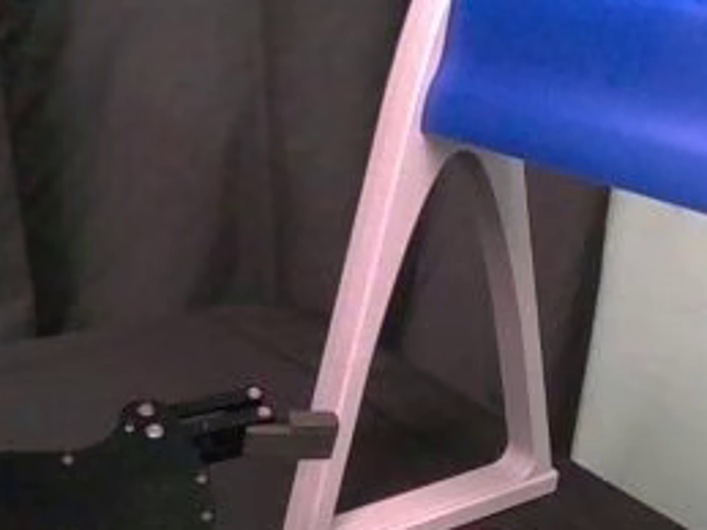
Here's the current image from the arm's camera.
Say which is nearer to the lens: pixel column 462, row 140 or pixel column 648, row 255. Tell me briefly.
=> Pixel column 462, row 140 is closer to the camera.
Tell me the distance from the viewpoint to pixel column 307, row 127. Tell me briefly.
=> The depth is 84.0 cm.
How much distance separates the camera from pixel column 375, row 75? Tell me briefly.
=> Estimated at 84.7 cm.
